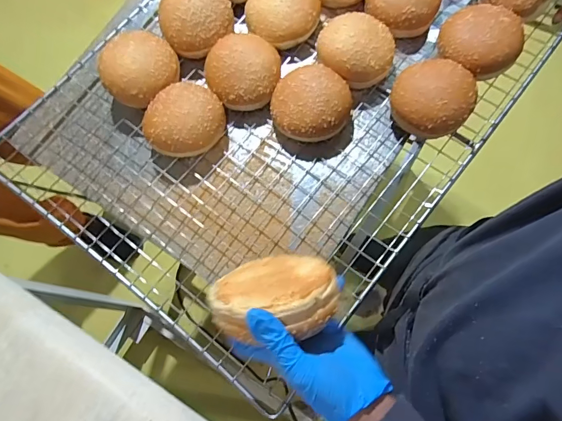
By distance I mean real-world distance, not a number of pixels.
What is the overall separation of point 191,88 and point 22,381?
0.396 meters

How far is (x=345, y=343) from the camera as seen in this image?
1.111 ft

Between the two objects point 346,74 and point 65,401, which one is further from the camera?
point 346,74

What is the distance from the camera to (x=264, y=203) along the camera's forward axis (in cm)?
55.4

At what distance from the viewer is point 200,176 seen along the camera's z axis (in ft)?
1.855

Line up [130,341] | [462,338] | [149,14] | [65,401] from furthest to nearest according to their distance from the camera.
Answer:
[130,341] > [149,14] > [65,401] > [462,338]

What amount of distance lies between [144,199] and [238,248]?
154mm

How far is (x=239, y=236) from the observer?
54.5cm

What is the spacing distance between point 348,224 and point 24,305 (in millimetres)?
385

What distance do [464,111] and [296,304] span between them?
14.46 inches

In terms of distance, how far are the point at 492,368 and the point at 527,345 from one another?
1.61 inches

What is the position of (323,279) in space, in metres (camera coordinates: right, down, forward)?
(0.034, 0.057, 0.324)

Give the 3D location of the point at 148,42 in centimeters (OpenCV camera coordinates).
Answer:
(-18.1, -22.9, 57.5)

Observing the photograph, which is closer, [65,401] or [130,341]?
[65,401]

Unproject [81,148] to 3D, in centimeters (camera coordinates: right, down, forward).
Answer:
(-29.4, -9.0, 60.6)

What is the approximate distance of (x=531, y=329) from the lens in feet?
0.857

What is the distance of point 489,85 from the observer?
1.869ft

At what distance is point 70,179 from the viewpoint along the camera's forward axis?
1.937 feet

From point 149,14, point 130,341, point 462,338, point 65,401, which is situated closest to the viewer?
point 462,338

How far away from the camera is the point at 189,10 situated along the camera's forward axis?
1.902 ft

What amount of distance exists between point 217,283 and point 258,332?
8.1 cm

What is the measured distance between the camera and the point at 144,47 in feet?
1.878
